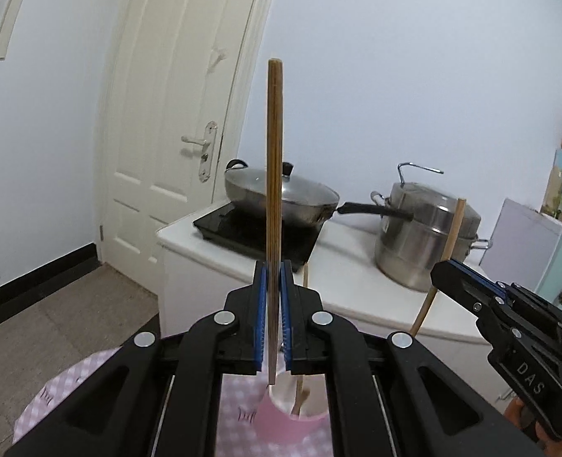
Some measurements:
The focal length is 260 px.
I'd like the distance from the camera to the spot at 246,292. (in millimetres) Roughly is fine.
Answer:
Roughly 99 mm from the viewpoint.
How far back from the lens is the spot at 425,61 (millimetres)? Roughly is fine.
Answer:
659 mm from the camera.
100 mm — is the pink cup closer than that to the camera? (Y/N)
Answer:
N
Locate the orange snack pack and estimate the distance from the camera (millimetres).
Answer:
The camera can't see the orange snack pack from here.
